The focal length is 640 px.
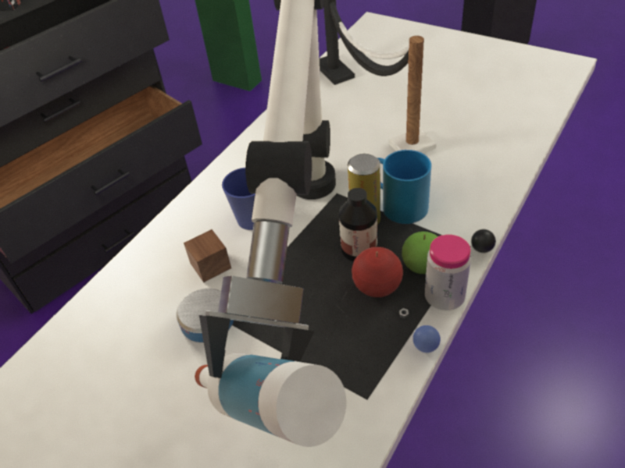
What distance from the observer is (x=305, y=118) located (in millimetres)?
1076

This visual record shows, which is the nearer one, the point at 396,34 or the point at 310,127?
the point at 310,127

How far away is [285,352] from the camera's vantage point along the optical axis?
2.496ft

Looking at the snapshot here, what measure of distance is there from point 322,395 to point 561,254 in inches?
59.23

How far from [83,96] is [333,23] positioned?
0.729 meters

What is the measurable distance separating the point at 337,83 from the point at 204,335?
2.824 feet

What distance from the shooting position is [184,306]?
981mm

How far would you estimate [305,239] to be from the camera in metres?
1.107

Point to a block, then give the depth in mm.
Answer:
[208,255], 1027 mm

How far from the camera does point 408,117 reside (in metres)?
1.200

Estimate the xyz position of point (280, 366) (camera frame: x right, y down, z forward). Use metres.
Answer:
(-0.031, 0.131, 0.631)

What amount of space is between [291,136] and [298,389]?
1.061ft

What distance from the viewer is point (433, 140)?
4.157ft

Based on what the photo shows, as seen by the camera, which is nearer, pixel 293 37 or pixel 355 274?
pixel 293 37

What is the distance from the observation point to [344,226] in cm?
101.3

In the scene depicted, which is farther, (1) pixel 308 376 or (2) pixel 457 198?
(2) pixel 457 198

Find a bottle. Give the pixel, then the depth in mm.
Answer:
(278,397), 588 mm

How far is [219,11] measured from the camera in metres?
2.443

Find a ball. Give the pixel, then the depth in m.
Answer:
(483, 241), 1.026 m

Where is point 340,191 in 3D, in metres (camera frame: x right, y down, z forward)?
(0.052, -0.079, 1.186)

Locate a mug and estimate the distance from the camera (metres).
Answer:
(405, 193), 1.062 metres
